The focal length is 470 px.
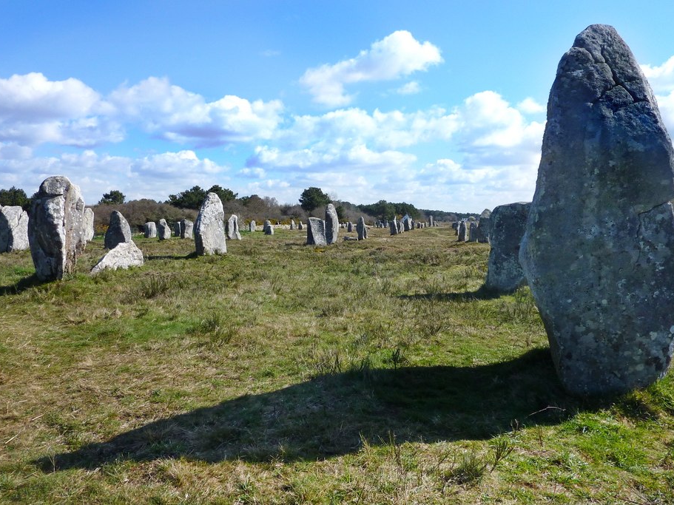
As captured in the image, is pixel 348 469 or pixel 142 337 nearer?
pixel 348 469

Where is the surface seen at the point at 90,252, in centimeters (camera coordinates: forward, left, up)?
(1813, 932, -1)

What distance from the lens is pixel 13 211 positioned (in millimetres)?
18158

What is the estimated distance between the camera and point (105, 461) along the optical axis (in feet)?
12.0

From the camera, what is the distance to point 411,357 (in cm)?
608

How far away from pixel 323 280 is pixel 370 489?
907 centimetres

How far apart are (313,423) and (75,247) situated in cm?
925

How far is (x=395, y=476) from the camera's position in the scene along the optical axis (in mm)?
3313

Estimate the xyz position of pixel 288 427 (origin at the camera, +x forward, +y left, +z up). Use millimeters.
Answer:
(4168, 421, -1539)

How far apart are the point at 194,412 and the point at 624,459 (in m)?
3.68

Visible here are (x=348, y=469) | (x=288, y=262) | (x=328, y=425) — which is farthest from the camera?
(x=288, y=262)

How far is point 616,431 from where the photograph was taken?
3.99m

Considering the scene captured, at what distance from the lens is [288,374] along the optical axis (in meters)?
5.52

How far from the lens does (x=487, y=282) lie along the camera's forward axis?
1062 cm

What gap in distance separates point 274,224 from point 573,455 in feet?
163

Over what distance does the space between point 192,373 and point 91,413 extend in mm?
1232

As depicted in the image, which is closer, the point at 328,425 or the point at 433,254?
the point at 328,425

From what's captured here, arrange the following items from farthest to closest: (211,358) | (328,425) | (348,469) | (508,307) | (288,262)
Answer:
(288,262) > (508,307) > (211,358) > (328,425) > (348,469)

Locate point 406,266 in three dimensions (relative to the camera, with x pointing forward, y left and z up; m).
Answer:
(15.45, -2.28, -0.46)

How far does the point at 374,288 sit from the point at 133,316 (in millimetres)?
5123

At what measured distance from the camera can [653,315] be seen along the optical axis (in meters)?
4.45

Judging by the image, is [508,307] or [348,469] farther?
[508,307]

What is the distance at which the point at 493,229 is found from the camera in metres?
10.7
